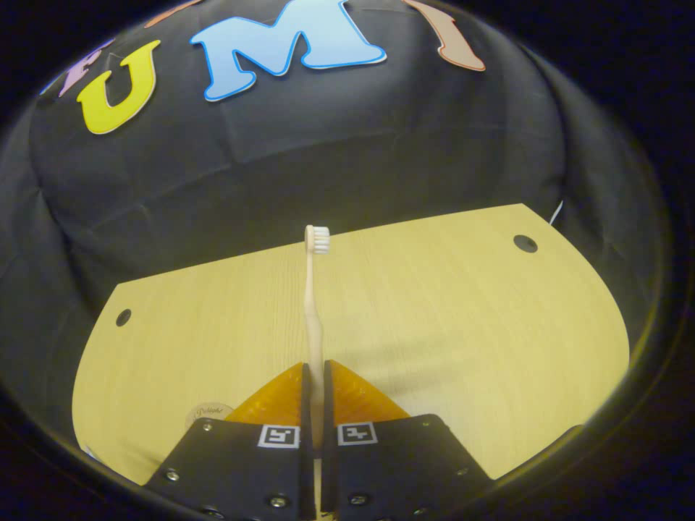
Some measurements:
What distance separates the toothbrush at pixel (313, 318) from the camera? [cm] Answer: 15.6
distance from the surface at (248, 192) to the toothbrush at pixel (313, 318)? [cm] Answer: 35.6
i need the depth for the desk at pixel (465, 325)
[cm] Answer: 28.7
Please compare the surface at (226, 391) and the surface at (146, 288) and say which is nearer to the camera. Answer: surface at (226, 391)
Less than 8 centimetres from the camera: is that where the surface at (168, 419) is? Answer: no
Say which is nearer to the lens: the surface at (222, 377) or the surface at (198, 138). Answer: surface at (222, 377)
The surface at (248, 192) is less than 23 centimetres from camera, true? Answer: no
